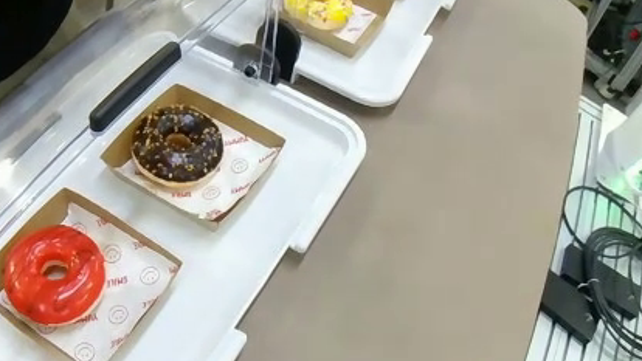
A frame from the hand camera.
Q1. is the chocolate donut at pixel (176, 149) less than 15 cm across
(Y/N)
A1. Y.

Q2. Consider the chocolate donut at pixel (176, 149). Is the red-glazed donut at pixel (45, 299) to its right or its left in the image?
A2. left

Q3. in the image, relative to the chocolate donut at pixel (176, 149), is the yellow donut at pixel (318, 2) left or right?
A3. right

Q4. If the robot picked up the yellow donut at pixel (318, 2) and set it down at the red-glazed donut at pixel (45, 299), would the object move farther from the camera or closer to the camera?
A4. closer

Q5. relative to the chocolate donut at pixel (176, 149), is the red-glazed donut at pixel (45, 299) down or up in the photo
A5. down

Q6. Down or up: in the picture, where is the red-glazed donut at pixel (45, 299) compared with the yellow donut at pixel (318, 2)?
A6. down

